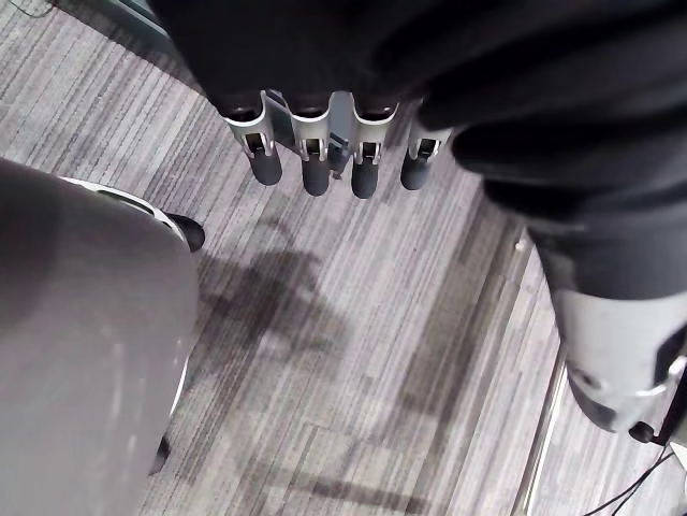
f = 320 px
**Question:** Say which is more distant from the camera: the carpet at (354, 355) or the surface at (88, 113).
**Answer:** carpet at (354, 355)

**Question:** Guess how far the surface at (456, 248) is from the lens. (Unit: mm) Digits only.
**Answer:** 743

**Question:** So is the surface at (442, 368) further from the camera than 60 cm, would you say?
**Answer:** yes

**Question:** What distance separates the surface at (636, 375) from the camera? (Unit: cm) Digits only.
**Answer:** 10.1

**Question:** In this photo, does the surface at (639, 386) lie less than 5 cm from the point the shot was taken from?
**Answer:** no

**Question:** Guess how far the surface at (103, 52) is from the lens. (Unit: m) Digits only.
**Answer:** 0.500

